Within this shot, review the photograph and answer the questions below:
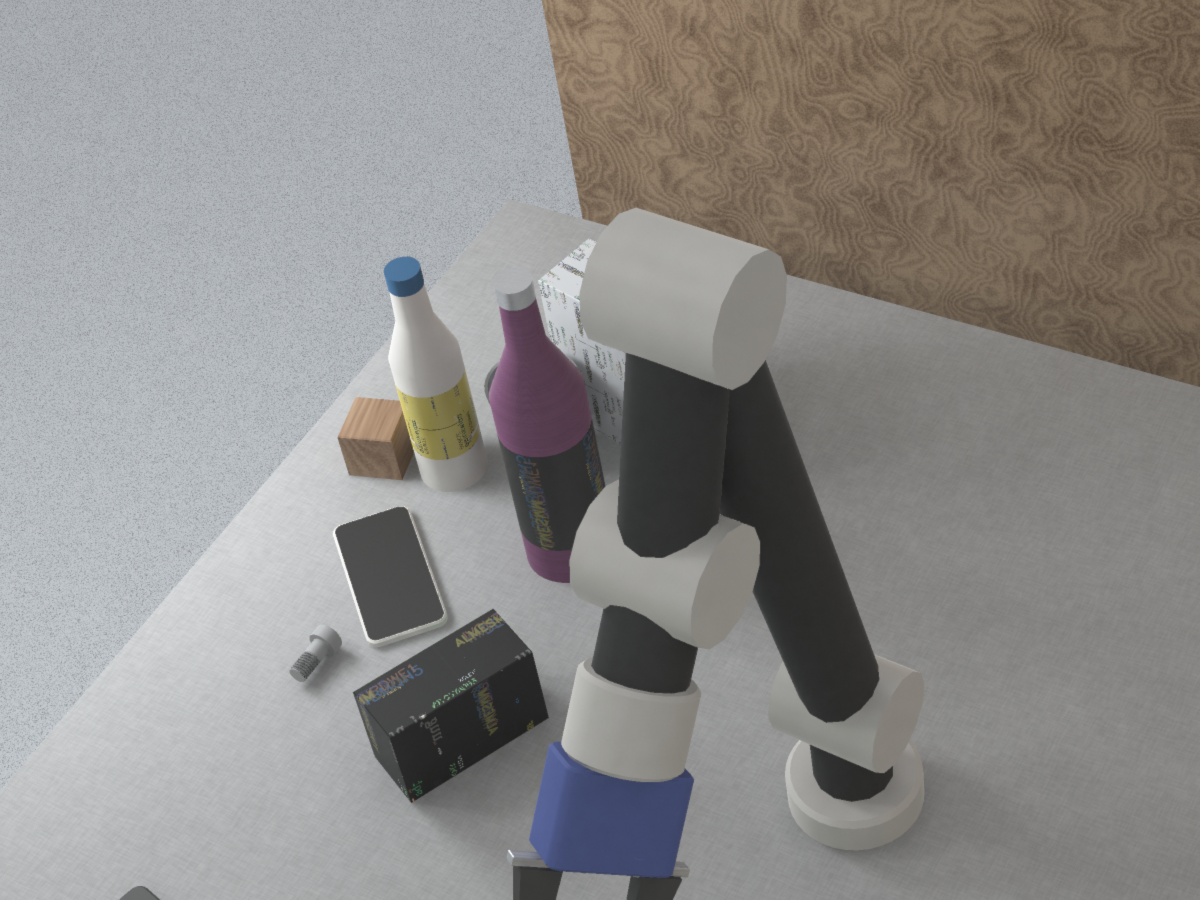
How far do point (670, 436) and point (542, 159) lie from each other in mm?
2144

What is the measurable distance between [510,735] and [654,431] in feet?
1.96

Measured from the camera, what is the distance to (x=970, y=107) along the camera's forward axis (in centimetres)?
207.0

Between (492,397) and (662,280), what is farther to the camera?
(492,397)

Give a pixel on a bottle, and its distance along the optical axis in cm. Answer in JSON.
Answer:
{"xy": [432, 385], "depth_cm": 192.6}

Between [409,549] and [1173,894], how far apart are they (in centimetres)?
68.9

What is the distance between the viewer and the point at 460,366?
1940 millimetres

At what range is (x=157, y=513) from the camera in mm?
2972

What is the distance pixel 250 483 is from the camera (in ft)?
9.80

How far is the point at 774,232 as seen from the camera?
7.594ft

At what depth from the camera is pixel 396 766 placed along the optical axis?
1.76 meters

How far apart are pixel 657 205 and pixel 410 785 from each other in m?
0.81

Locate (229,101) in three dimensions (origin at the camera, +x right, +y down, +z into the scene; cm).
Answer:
(-56.8, -53.5, 357.8)

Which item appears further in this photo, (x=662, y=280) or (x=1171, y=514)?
(x=1171, y=514)

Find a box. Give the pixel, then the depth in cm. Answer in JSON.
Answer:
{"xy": [452, 704], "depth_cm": 175.0}

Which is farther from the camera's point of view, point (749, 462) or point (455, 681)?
point (455, 681)

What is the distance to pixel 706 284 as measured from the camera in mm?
1205

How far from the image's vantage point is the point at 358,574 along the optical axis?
1952mm

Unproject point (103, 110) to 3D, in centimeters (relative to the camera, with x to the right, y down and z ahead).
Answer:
(-76.8, -52.5, 360.7)
